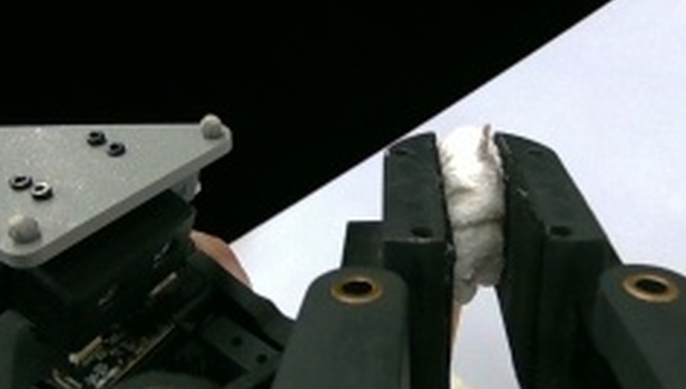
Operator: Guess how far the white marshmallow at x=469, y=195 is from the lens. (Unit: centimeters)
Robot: 10.1 centimeters
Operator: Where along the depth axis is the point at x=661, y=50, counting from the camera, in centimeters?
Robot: 40.4 centimeters
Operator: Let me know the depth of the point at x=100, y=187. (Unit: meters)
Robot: 0.158 meters
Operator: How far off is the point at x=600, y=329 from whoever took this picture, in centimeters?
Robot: 6.9 centimeters
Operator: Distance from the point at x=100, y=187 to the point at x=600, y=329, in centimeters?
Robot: 12.5 centimeters
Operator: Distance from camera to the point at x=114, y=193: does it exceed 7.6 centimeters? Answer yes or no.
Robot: yes
